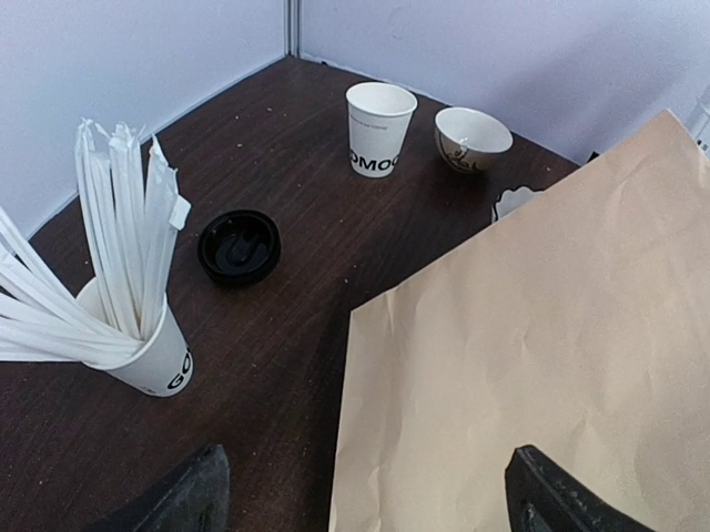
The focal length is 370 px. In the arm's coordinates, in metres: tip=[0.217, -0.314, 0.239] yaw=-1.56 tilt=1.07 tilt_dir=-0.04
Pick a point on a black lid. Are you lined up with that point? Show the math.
Black lid: pixel (240, 244)
Where the gripper would land if lowered straight down: (349, 497)
Error right in the picture ≈ -0.125 m
Error up in the picture ≈ 0.249 m
Picture right, in the arm's axes = (cos(yaw), sin(yaw)) = (cos(-1.56), sin(-1.56)) = (0.011, -1.000)
Picture up, in the arm's axes = (-sin(yaw), cos(yaw)) = (1.000, 0.011)
Move = error right · picture right + error up · picture up = -0.125 · (0.011, -1.000) + 0.249 · (1.000, 0.011) = (0.248, 0.128) m
Goal = tip + move = (0.217, -0.314) + (0.248, 0.128) = (0.465, -0.186) m
Distance to move = √(0.248² + 0.128²) = 0.279 m
Lined up (within 0.02 m)? 0.279 ≥ 0.02, so no
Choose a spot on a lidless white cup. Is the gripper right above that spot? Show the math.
Lidless white cup: pixel (381, 108)
Where the gripper would land if lowered straight down: (349, 497)
Error right in the picture ≈ 0.026 m
Error up in the picture ≈ 0.431 m
Picture right, in the arm's axes = (cos(yaw), sin(yaw)) = (cos(-1.56), sin(-1.56)) = (0.011, -1.000)
Picture up, in the arm's axes = (-sin(yaw), cos(yaw)) = (1.000, 0.011)
Move = error right · picture right + error up · picture up = 0.026 · (0.011, -1.000) + 0.431 · (1.000, 0.011) = (0.431, -0.021) m
Goal = tip + move = (0.217, -0.314) + (0.431, -0.021) = (0.648, -0.335) m
Distance to move = √(0.431² + (-0.021)²) = 0.432 m
Lined up (within 0.02 m)? 0.432 ≥ 0.02, so no
